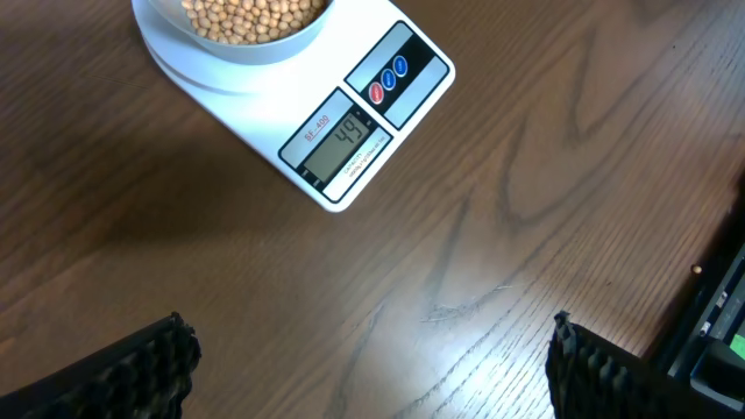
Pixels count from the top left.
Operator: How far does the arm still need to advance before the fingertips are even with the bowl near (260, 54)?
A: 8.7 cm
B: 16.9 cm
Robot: B
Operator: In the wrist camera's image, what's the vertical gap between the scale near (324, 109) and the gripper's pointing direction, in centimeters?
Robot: 1.7 cm up
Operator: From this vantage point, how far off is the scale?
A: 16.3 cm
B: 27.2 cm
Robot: B
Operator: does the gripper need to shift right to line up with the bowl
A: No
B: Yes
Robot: A
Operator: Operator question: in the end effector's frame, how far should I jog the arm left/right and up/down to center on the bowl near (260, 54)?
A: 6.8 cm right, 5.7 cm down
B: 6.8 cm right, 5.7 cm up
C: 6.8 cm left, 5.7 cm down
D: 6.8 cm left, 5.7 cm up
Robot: D
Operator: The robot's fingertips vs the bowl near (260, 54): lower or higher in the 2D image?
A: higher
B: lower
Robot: B
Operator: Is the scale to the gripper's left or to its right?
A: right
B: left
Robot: B
